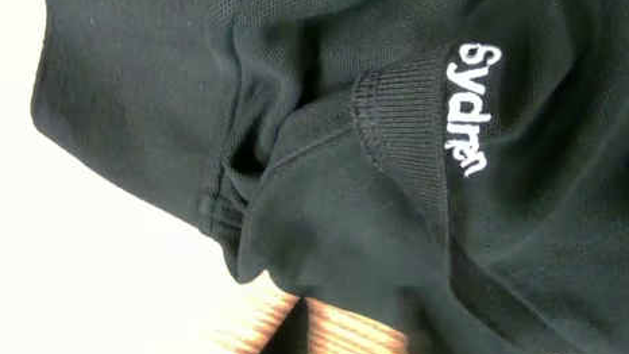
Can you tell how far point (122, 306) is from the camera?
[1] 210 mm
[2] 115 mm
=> [1]
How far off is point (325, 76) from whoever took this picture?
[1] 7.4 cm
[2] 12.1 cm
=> [2]
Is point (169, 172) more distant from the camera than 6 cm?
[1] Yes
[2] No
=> [1]
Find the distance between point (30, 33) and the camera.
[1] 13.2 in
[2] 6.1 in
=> [2]
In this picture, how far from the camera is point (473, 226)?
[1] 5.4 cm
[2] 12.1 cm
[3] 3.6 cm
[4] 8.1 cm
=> [2]
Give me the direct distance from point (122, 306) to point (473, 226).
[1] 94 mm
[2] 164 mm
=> [2]
